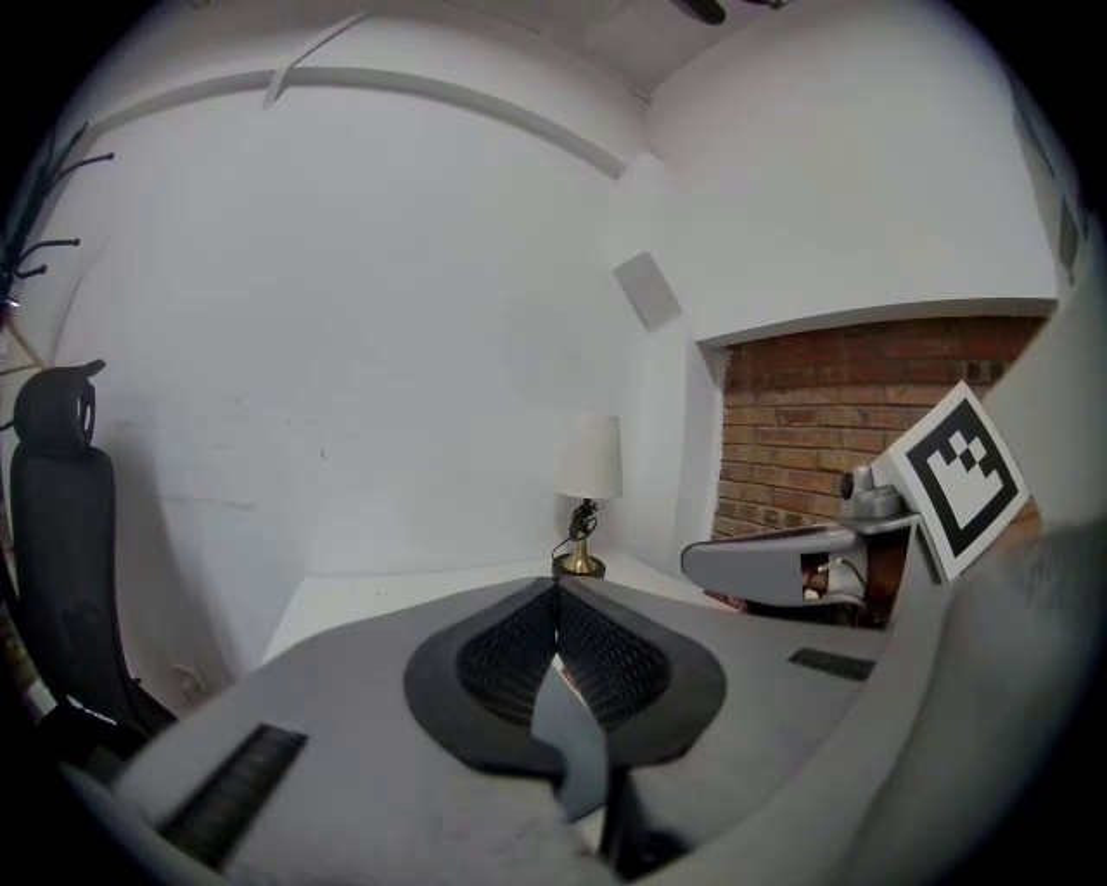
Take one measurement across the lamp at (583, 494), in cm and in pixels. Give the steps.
True span ≈ 12.3 cm
Edge pixels: (562, 493), (619, 496)
Span in the image = √((619 − 562)² + (496 − 493)²) = 57 px
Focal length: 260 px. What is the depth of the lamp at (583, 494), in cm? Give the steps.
Depth = focal length × true span / span in the image = 260 × 12.3 / 57 = 56.1 cm
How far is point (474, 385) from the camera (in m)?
0.581
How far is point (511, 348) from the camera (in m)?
0.621
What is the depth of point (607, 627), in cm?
7.0
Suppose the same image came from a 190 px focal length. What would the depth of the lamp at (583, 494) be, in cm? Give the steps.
Depth = focal length × true span / span in the image = 190 × 12.3 / 57 = 41.0 cm
